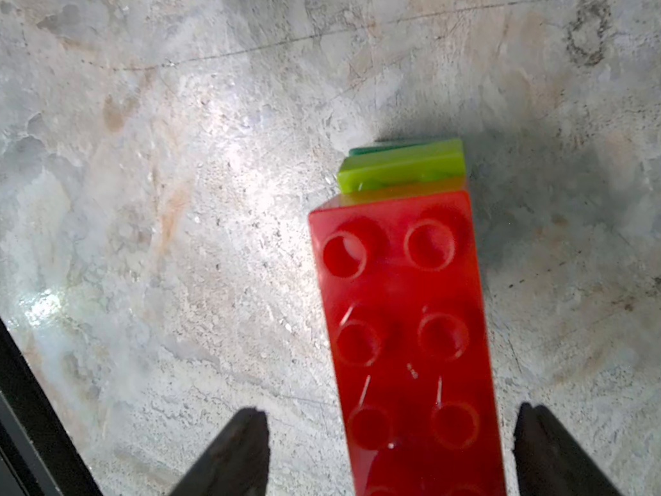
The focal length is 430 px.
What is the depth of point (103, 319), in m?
0.180
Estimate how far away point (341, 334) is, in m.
0.103
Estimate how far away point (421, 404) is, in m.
0.105
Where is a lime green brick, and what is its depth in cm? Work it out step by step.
Pixel: (433, 161)
Endpoints: (337, 175), (464, 157)
Size in the image = √((464 - 337)² + (175 - 157)²) = 128 px
Physical size ≈ 3.4 cm
Depth = focal length × physical size / size in the image = 430 × 3.4 / 128 = 11.4 cm
